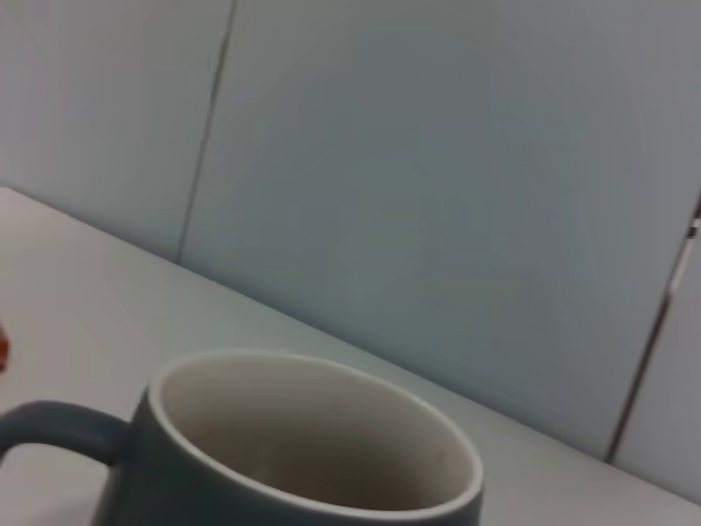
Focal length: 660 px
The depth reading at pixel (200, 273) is 60.3 cm.
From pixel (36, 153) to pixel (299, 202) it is 31.7 cm.
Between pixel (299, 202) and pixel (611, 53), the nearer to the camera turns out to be pixel (611, 53).
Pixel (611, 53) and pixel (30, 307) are 41.0 cm apart.
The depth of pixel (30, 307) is 41.3 cm.
